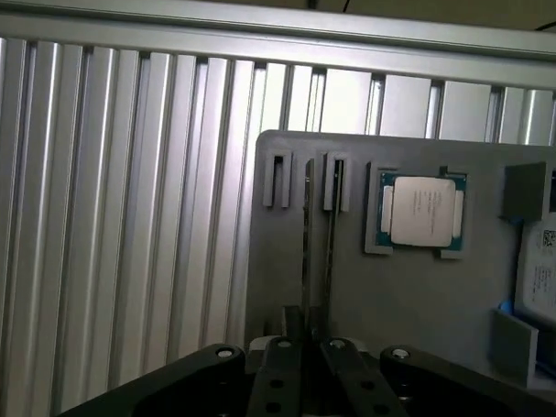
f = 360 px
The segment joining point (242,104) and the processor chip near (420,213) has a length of 0.136 metres.
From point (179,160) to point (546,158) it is 0.240 metres.
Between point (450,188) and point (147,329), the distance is 0.219 metres.
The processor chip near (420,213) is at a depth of 0.220 metres.
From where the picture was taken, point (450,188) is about 0.220 metres away.
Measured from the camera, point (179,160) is 0.246 metres away.
